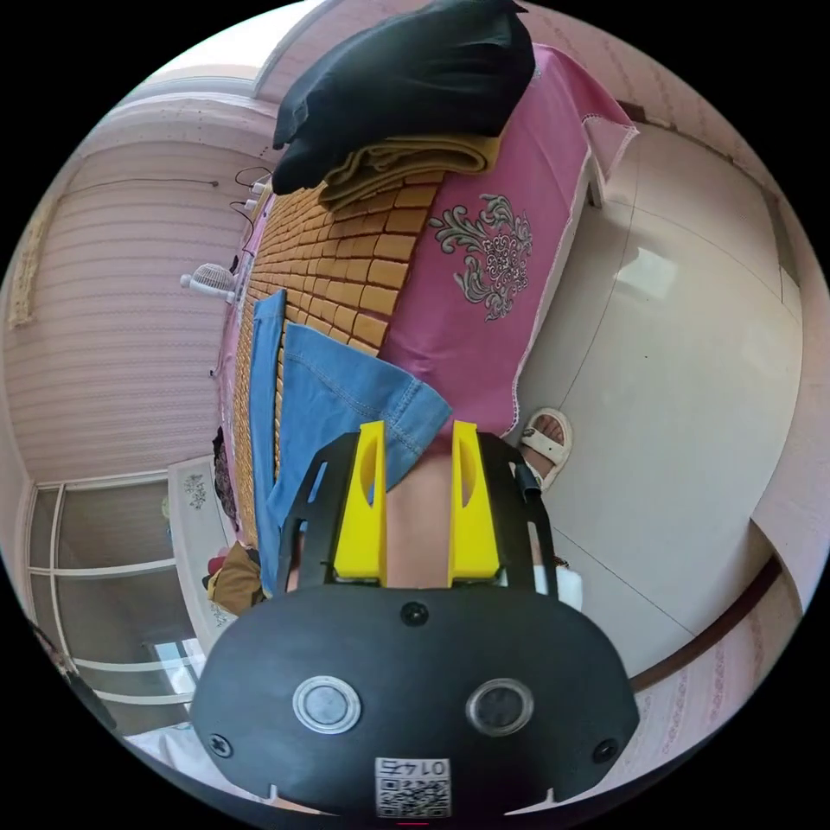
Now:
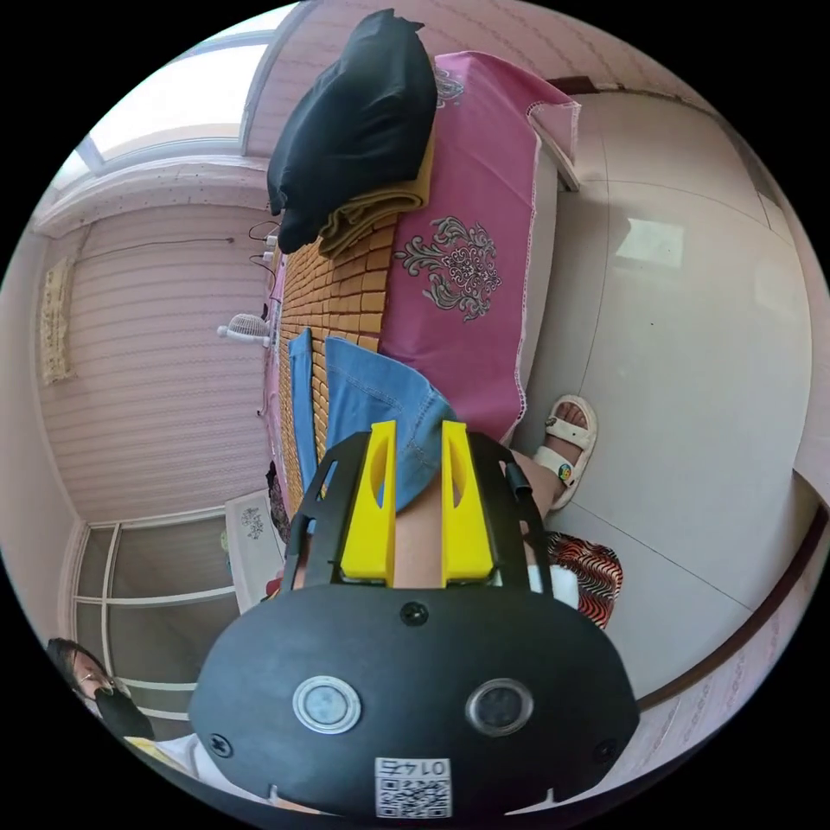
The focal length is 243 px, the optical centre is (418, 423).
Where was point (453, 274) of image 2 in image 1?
[489, 263]
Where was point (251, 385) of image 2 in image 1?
[207, 342]
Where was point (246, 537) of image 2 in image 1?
[188, 506]
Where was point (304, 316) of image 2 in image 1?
[280, 275]
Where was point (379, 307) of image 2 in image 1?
[396, 282]
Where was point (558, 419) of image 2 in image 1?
[536, 431]
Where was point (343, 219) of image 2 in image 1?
[366, 163]
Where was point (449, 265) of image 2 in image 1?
[488, 251]
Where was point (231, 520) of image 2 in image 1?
[173, 487]
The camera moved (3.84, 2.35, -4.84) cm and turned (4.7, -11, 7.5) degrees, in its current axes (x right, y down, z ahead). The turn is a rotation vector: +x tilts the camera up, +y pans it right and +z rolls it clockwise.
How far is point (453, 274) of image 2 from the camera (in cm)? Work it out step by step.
Match in image 1: (489, 263)
Lens distortion: too large to triangulate
Estimated depth: about 21.7 cm
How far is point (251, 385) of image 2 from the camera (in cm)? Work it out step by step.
Match in image 1: (207, 342)
Lens distortion: too large to triangulate
Estimated depth: about 157.3 cm
